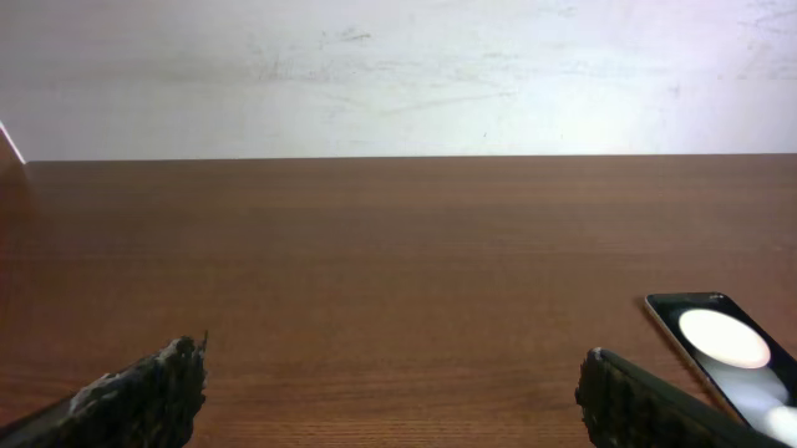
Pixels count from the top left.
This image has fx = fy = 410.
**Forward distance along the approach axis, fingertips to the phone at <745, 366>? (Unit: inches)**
5.6 in

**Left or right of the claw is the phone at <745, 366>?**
Right

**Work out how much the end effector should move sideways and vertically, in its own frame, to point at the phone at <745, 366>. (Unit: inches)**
9.7 in to the right, 5.7 in down

